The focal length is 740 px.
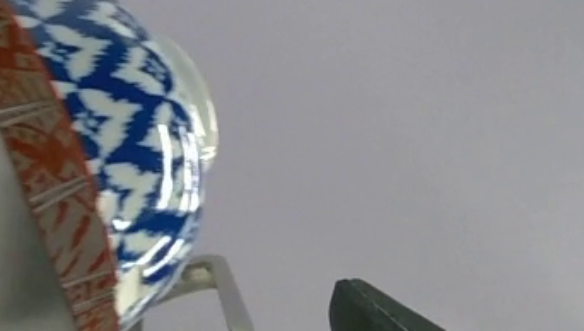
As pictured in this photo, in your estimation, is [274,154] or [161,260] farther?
[274,154]

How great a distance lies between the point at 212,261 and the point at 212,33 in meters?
0.522

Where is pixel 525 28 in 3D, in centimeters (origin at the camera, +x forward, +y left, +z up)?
(91.4, -26.3, 15.8)

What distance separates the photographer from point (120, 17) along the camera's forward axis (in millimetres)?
182

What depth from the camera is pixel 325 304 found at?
89.6 cm

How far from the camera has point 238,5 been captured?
2.917 feet

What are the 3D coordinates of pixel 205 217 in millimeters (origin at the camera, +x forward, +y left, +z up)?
(885, 106, -63)

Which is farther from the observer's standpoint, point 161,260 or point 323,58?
point 323,58

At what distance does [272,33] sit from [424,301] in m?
0.367

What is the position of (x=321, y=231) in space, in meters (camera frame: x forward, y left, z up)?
(0.897, -0.032, -0.079)

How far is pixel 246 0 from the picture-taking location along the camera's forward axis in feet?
2.919

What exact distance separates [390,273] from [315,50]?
0.921 feet

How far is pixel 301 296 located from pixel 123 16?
2.420 feet

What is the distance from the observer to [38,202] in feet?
0.596

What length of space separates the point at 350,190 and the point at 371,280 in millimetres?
111

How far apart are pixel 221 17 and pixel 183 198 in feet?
2.396

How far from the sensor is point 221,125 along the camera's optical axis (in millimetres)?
888

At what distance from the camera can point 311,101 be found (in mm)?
896

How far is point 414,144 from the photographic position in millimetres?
905

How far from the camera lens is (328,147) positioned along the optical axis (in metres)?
0.898

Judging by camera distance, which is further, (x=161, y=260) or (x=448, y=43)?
(x=448, y=43)
